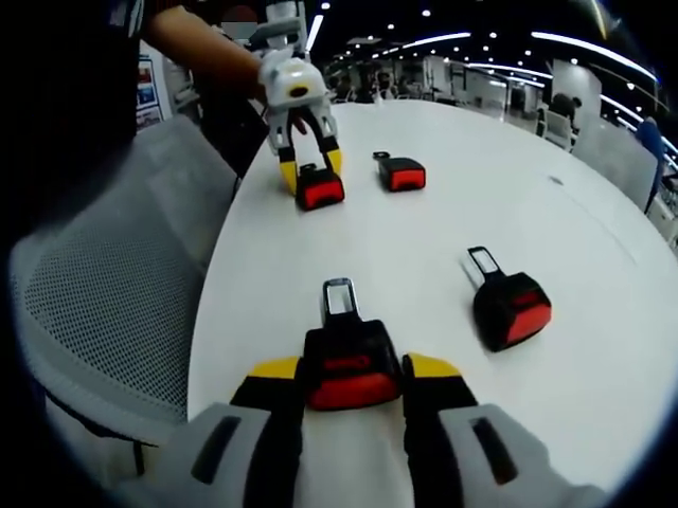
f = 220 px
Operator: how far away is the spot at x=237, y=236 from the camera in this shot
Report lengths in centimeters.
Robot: 23.9 cm
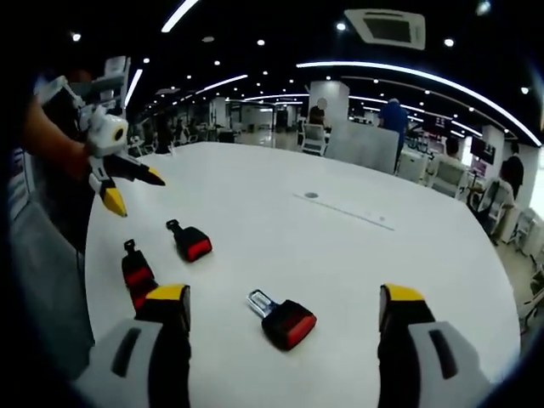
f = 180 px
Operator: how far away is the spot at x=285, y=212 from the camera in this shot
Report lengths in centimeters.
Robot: 42.4 cm
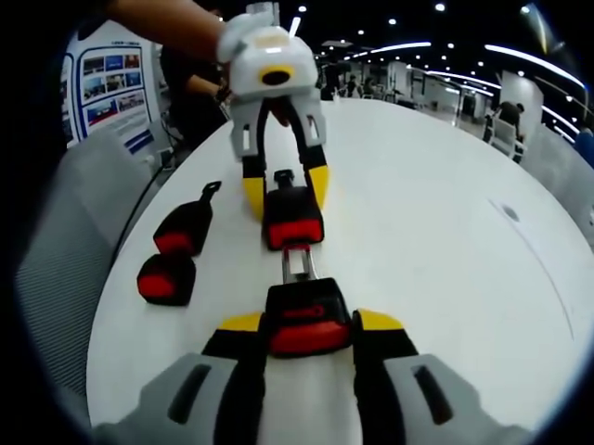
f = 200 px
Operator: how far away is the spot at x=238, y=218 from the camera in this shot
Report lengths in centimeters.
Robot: 21.3 cm
